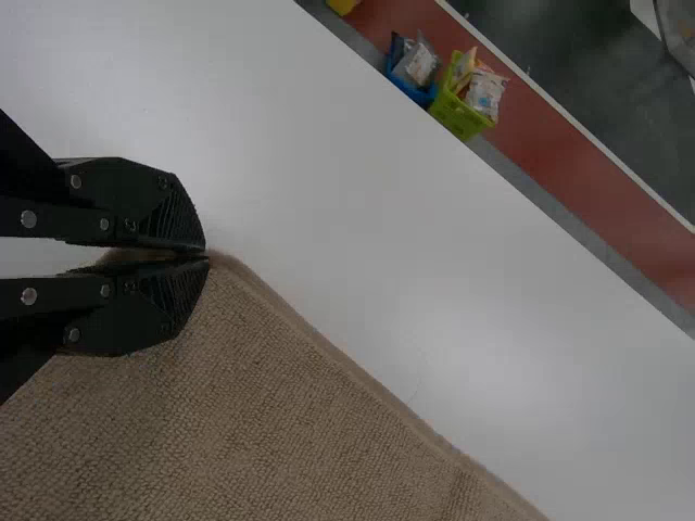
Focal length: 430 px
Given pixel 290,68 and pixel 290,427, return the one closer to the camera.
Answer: pixel 290,427
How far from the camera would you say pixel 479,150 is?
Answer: 192.3 cm
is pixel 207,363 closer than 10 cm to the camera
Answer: no
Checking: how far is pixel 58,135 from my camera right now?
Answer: 20.0 cm
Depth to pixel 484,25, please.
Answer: 264.9 cm
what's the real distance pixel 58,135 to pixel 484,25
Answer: 299.0 cm
